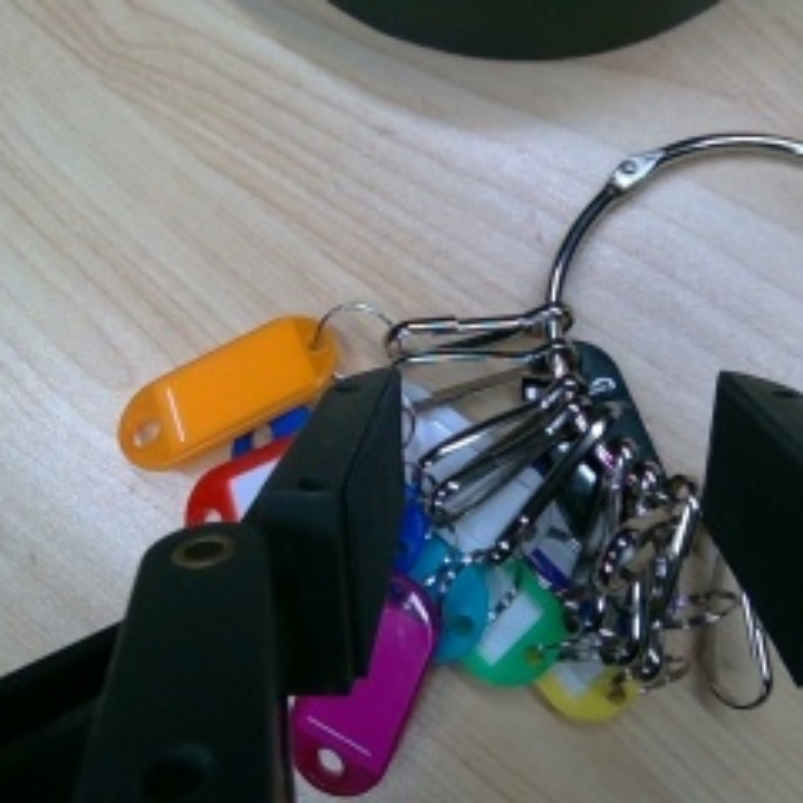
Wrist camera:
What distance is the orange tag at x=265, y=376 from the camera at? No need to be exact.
6 inches from the camera.
